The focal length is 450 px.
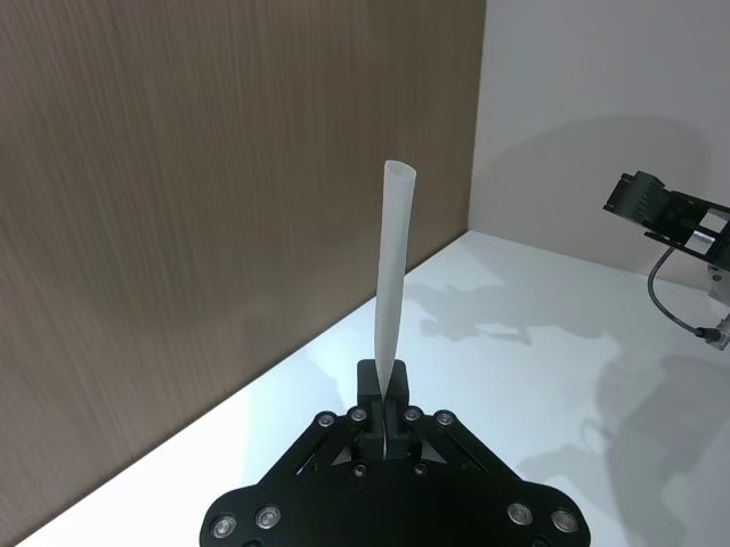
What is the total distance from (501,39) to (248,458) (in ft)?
2.24

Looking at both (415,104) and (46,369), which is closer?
(46,369)

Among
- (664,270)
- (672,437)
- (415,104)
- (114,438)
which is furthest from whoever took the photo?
(664,270)

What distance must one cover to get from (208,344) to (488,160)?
0.57 metres

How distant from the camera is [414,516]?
12.2 centimetres

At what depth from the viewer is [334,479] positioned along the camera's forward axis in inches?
5.19

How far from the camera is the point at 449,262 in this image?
0.77 metres

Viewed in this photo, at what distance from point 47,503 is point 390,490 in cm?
38.3

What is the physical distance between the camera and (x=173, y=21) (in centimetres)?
33.4

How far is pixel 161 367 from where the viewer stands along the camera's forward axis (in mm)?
417

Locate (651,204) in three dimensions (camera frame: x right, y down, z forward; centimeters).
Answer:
(12.2, -3.0, 18.9)

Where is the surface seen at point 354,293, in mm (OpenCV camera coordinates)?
(-14, 25, 635)

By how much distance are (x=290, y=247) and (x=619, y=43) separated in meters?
0.52

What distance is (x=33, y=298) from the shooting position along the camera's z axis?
315 mm

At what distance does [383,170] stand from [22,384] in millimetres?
449

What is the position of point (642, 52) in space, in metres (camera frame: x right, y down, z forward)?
(0.369, -0.296, 0.588)

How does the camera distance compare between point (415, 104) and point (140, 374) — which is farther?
point (415, 104)

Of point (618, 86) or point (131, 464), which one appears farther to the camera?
point (618, 86)

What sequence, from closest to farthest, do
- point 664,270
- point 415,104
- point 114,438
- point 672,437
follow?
point 114,438 < point 672,437 < point 415,104 < point 664,270

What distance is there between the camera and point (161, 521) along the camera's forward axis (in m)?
0.37

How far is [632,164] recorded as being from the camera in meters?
0.65

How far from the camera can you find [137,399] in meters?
0.41

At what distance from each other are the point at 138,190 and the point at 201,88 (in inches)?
3.89
